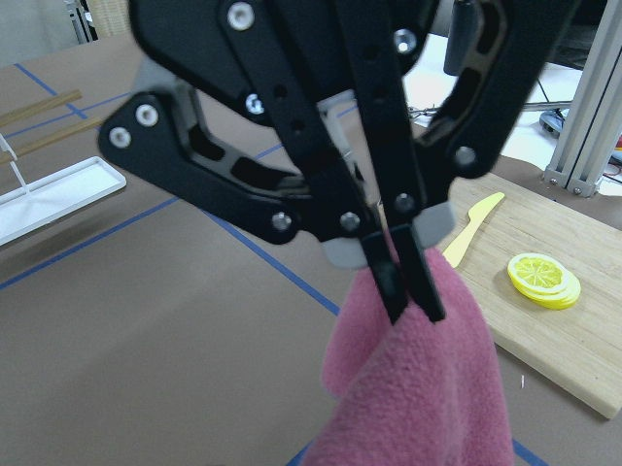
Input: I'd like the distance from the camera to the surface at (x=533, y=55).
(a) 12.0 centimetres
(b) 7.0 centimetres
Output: a
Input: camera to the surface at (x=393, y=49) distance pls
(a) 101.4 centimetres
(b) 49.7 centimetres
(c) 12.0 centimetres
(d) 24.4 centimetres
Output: c
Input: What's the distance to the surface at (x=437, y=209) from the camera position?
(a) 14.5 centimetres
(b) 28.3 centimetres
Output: a
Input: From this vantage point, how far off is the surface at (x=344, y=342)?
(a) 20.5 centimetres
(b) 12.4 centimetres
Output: a
